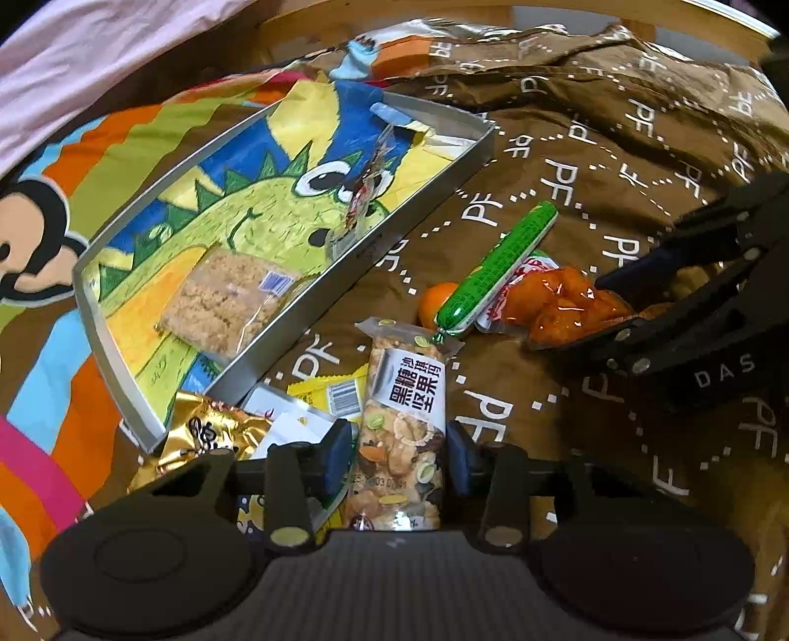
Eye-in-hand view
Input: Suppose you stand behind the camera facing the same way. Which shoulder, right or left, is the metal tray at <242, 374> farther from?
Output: right
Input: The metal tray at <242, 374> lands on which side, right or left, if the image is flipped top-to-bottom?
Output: left
